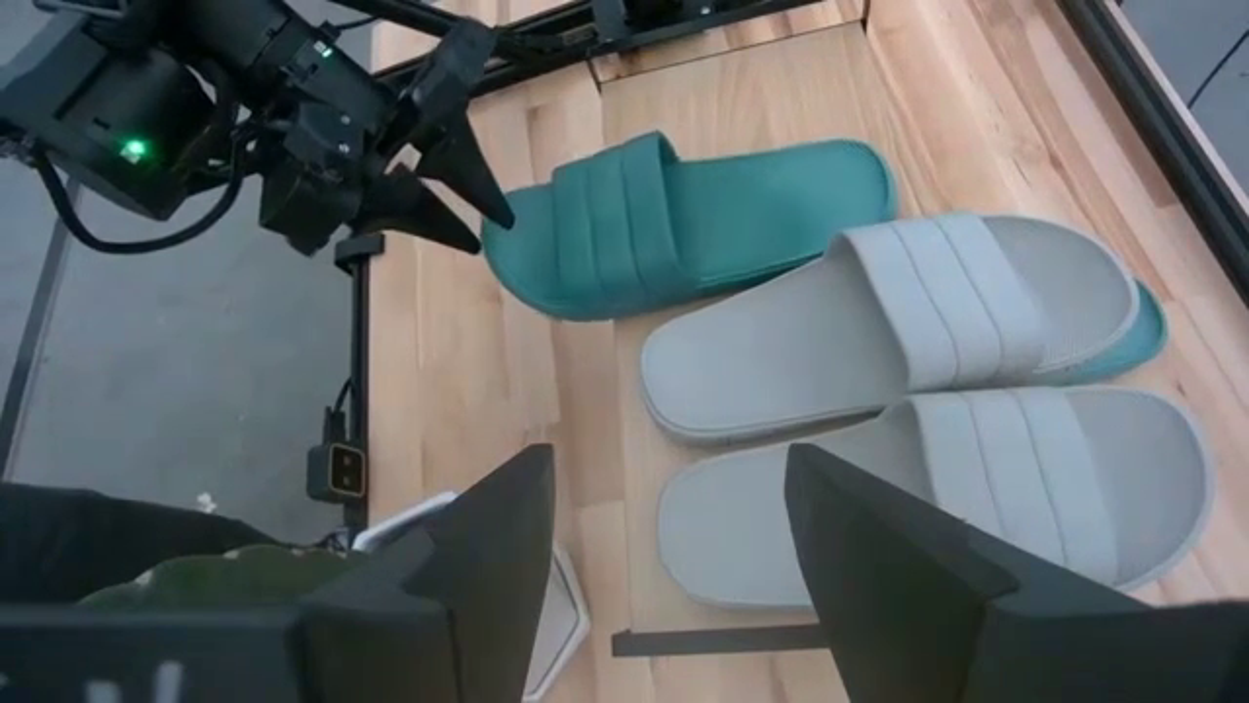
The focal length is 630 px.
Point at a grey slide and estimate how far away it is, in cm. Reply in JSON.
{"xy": [961, 301], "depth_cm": 30.9}
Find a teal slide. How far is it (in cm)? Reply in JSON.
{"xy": [652, 231], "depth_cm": 36.4}
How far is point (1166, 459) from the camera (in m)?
0.289
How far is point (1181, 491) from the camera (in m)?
0.282
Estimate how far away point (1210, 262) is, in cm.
47.4
